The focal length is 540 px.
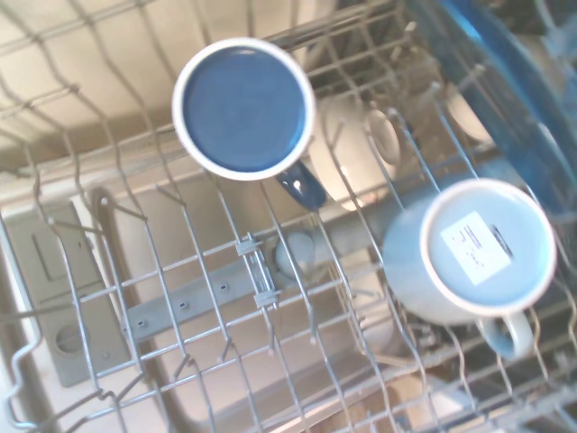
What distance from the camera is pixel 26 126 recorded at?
0.66 metres

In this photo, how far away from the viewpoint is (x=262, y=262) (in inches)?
16.23

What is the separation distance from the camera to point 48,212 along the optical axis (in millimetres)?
625

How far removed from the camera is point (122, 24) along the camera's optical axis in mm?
550

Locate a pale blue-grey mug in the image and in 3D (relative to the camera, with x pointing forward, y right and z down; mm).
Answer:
(473, 250), at (312, 102, 18)

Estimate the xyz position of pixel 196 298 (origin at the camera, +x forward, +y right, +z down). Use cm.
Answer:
(44.3, -8.2, 6.4)

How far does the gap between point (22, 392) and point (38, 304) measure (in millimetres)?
95

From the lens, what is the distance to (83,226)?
637mm

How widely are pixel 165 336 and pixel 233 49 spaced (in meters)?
0.44

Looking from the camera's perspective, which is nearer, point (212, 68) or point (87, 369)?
point (212, 68)

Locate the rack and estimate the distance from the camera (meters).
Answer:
[216, 298], 0.442 meters

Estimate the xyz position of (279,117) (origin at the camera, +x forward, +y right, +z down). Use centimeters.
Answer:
(33.3, -1.0, -6.3)

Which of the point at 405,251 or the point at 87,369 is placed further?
the point at 87,369

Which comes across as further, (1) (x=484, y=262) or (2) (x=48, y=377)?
(2) (x=48, y=377)

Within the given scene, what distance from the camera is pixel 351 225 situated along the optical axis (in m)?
0.42

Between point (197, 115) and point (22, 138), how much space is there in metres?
0.45

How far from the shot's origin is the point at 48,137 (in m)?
0.71

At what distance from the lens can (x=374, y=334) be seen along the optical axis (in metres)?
0.75

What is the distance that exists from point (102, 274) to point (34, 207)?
10.8 centimetres
